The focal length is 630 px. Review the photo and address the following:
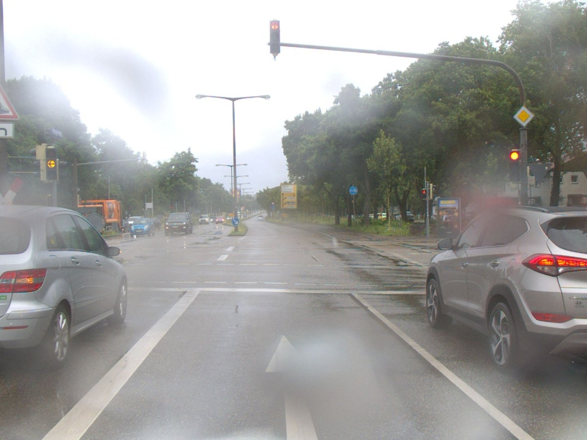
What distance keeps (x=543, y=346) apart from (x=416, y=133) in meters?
46.9

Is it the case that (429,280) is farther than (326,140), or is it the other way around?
(326,140)

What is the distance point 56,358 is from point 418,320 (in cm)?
555

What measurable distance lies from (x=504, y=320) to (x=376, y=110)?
155 feet

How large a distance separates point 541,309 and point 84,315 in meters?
4.76

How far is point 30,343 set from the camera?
5.72 meters

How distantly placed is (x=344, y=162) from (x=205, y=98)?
42.0 ft

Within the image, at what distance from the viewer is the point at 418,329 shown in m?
8.76

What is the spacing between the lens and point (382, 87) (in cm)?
6570

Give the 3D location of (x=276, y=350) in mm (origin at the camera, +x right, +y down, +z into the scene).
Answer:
(-199, 1422, 7243)

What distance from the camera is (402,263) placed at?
21070 mm

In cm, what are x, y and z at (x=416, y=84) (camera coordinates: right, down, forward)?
(1032, -1086, 5288)

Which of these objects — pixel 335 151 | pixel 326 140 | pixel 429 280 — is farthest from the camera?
pixel 326 140

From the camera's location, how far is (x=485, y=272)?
694 centimetres

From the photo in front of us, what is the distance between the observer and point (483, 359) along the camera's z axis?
5.85m

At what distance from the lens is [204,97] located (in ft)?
154

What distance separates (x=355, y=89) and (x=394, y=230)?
597 inches

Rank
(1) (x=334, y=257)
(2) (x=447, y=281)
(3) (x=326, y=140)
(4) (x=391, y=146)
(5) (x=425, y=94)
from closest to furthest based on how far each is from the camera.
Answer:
(2) (x=447, y=281)
(1) (x=334, y=257)
(4) (x=391, y=146)
(5) (x=425, y=94)
(3) (x=326, y=140)

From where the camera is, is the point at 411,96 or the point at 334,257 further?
the point at 411,96

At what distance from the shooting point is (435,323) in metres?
9.03

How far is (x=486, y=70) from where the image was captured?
17.3m

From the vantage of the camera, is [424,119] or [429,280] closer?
[429,280]

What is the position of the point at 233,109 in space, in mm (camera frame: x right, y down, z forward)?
(-4527, -7924, 47315)
